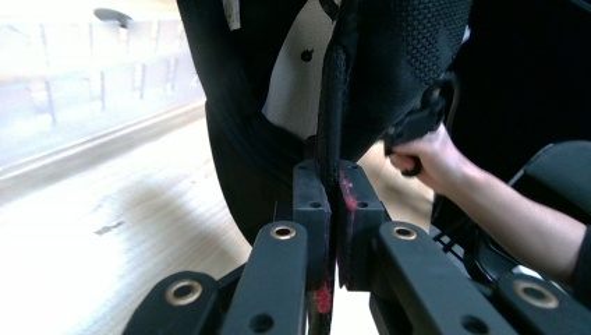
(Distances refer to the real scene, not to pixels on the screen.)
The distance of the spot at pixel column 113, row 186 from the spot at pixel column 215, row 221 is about 85 millimetres.
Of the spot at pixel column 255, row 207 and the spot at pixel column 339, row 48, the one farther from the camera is the spot at pixel column 255, row 207.
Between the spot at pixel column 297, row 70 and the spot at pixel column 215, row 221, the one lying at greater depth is the spot at pixel column 215, row 221.
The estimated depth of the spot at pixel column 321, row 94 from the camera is 93 millimetres.
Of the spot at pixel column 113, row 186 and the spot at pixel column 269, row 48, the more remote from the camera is the spot at pixel column 113, row 186.
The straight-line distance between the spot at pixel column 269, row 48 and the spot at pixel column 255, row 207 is 85 millimetres.
